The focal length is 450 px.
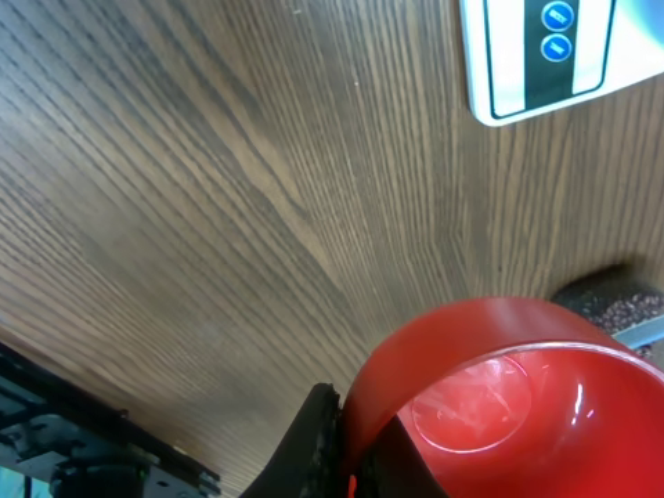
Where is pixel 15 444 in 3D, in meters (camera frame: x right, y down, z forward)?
(-0.209, 0.130, 0.306)

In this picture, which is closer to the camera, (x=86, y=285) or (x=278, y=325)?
(x=86, y=285)

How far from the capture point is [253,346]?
0.339 metres

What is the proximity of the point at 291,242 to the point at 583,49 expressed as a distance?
18.1cm

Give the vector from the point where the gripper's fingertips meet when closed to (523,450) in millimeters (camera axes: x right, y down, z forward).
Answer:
(40, 12, 5)

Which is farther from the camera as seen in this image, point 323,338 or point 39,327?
point 323,338

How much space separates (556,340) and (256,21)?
17.1 cm

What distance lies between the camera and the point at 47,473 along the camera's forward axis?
33.4cm

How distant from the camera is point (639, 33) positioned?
19.5cm

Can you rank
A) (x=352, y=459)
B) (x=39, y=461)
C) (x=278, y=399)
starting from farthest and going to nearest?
1. (x=278, y=399)
2. (x=39, y=461)
3. (x=352, y=459)

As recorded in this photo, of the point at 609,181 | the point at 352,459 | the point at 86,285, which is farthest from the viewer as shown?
the point at 609,181

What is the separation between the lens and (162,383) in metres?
0.347

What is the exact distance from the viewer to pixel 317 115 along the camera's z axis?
0.219 m

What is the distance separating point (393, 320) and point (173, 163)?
20.6 centimetres

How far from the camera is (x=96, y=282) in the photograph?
0.264m

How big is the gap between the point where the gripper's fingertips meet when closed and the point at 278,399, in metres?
0.326

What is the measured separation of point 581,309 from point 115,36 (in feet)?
1.183

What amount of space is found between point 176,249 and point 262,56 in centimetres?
12.0

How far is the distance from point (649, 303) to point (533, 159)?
0.574ft

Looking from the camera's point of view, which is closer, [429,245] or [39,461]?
[429,245]

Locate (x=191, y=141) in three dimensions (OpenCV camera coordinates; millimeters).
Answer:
(-66, -51, 216)

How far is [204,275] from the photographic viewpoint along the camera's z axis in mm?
279

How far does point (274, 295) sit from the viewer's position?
304 millimetres

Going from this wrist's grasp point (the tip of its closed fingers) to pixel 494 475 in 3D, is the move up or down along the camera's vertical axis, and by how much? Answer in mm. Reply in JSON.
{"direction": "down", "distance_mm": 18}

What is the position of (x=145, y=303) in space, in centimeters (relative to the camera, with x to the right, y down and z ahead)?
(-11.5, 3.4, 28.4)

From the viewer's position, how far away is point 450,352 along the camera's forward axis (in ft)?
0.240

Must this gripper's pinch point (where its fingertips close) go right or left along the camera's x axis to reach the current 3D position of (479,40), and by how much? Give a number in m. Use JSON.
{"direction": "right", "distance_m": 0.060}
